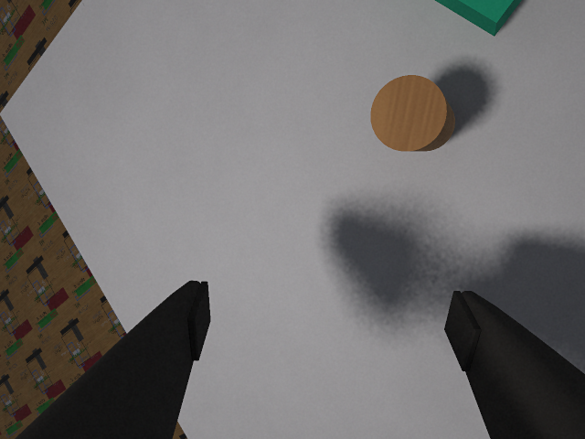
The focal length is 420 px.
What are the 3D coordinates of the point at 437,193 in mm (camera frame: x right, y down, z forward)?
(72, -13, 211)

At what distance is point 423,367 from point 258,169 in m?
0.143

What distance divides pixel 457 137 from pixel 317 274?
0.343 feet

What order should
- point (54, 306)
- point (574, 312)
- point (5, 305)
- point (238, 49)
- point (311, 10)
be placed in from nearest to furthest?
point (574, 312) < point (311, 10) < point (238, 49) < point (54, 306) < point (5, 305)

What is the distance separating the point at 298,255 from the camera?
0.810 ft

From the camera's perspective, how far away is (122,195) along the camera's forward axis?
0.964 feet

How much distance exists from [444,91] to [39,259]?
1.546m

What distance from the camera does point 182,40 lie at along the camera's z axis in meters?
0.256

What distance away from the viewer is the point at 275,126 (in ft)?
0.789

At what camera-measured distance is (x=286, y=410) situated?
266mm

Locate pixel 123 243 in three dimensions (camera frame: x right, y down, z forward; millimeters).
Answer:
(-120, 17, 300)

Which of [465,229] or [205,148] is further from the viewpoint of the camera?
[205,148]

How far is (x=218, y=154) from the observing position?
0.258 meters

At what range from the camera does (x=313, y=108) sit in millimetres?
230

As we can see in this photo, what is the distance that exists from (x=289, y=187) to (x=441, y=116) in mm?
111

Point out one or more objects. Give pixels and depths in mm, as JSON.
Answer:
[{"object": "cylinder", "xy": [412, 115], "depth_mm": 151}]

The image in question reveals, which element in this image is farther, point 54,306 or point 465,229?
point 54,306

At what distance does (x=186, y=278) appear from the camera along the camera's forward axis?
0.282 metres
